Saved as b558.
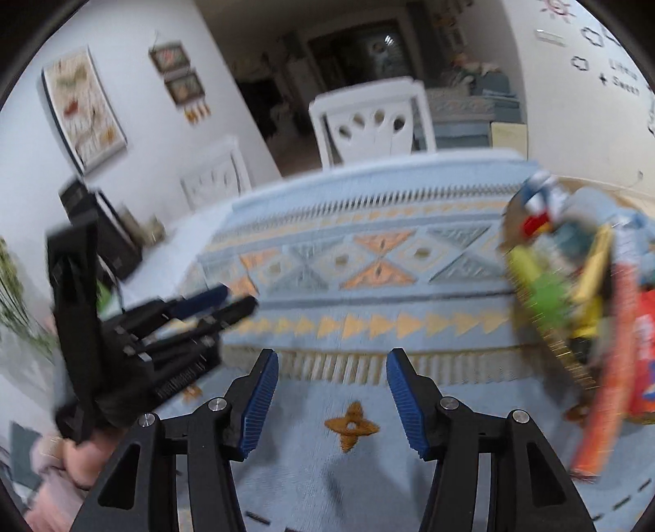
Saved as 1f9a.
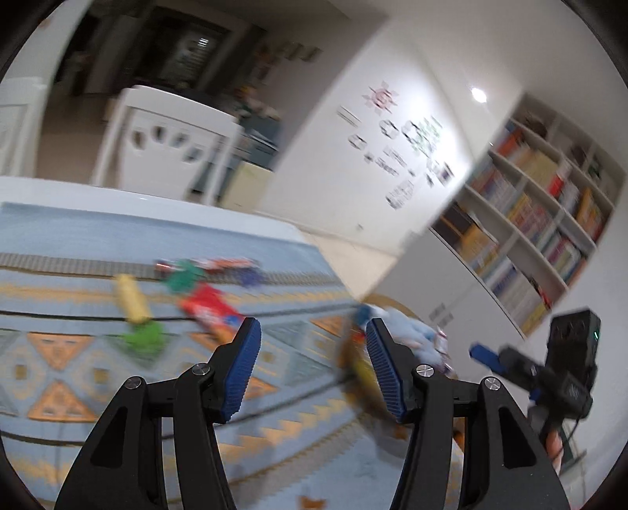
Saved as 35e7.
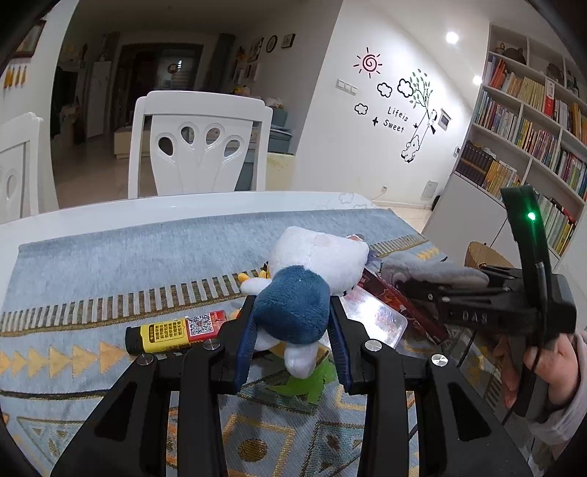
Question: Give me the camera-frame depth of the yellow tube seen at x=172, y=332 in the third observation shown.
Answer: 0.133 metres

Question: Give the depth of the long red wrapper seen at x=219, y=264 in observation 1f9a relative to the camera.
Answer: 0.340 metres

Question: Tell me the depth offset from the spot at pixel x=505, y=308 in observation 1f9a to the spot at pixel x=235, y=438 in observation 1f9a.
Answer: -0.918 metres

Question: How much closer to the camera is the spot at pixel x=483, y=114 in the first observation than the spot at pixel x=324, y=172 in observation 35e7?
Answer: 0.949 metres

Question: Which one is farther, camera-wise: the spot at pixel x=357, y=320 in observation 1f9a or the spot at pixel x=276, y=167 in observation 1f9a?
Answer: the spot at pixel x=276, y=167 in observation 1f9a

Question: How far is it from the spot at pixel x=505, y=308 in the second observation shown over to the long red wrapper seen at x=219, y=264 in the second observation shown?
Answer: 1.549 metres

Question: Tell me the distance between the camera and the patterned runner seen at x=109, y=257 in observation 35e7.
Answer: 0.182 metres

